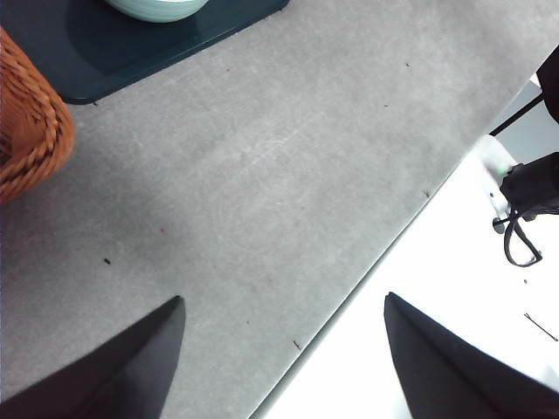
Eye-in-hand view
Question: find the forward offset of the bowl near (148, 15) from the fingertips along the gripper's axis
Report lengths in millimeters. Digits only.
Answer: 256

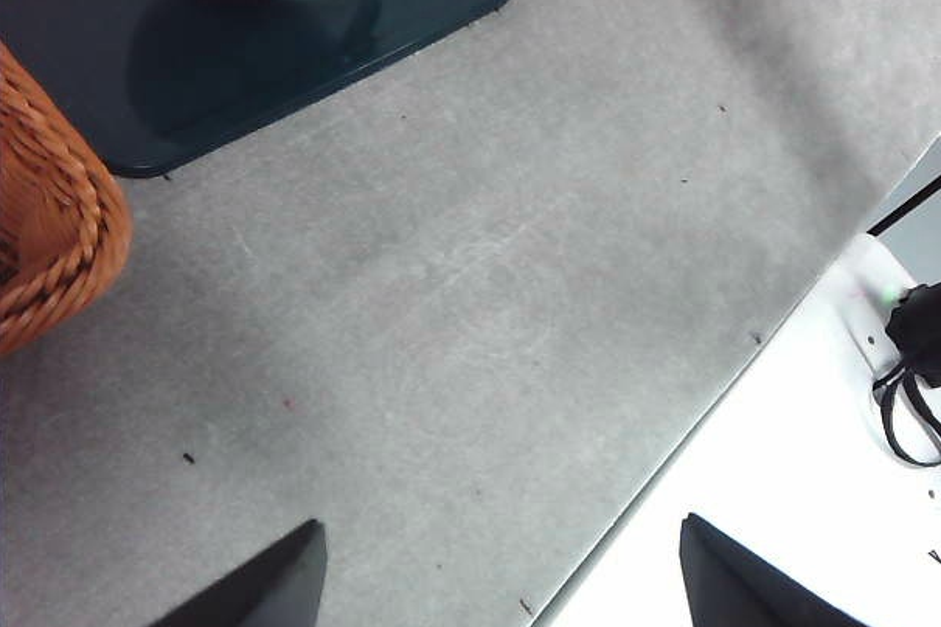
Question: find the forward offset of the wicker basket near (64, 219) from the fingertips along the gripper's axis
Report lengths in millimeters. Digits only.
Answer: 131

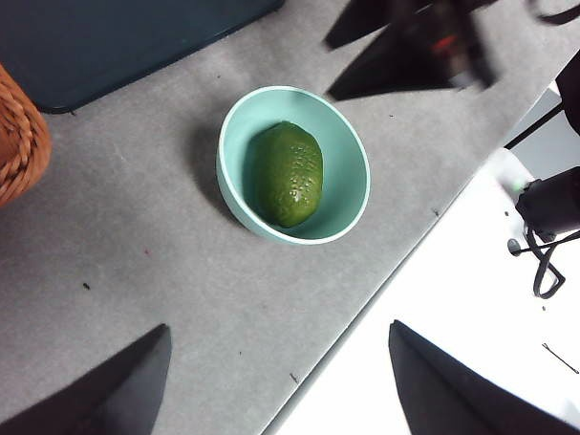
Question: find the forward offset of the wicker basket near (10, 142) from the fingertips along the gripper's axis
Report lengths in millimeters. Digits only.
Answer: 131

